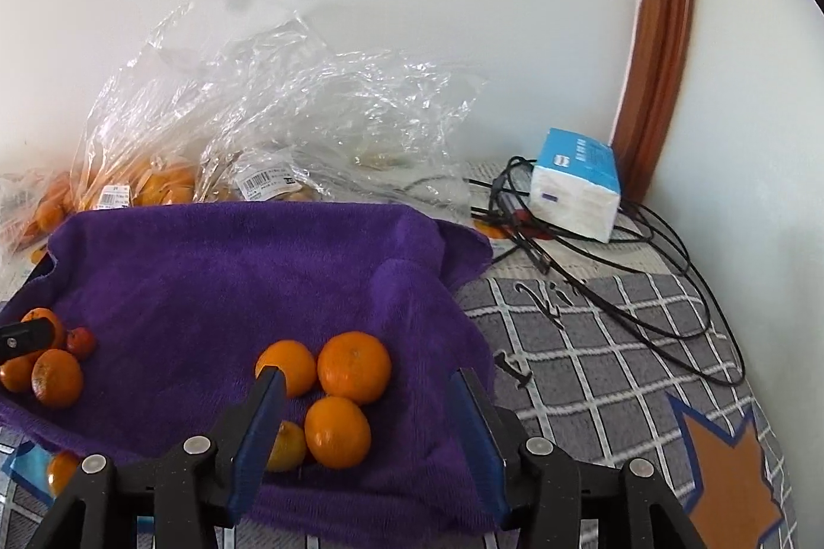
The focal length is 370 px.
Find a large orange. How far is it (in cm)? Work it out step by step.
Pixel: (289, 355)
Opposite edges: (264, 350), (314, 383)
Span in the image = √((314 − 264)² + (383 − 350)²) = 60 px
Actual span ≈ 3.1 cm
Depth = focal length × actual span / span in the image = 370 × 3.1 / 60 = 19.1 cm
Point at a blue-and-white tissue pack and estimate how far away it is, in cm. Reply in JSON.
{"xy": [576, 189], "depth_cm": 28.6}
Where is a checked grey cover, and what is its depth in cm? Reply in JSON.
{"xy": [596, 390], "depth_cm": 19.1}
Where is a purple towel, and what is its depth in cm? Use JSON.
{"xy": [181, 291], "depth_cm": 24.9}
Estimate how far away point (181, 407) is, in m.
0.185
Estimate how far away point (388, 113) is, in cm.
31.1
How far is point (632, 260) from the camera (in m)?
0.293
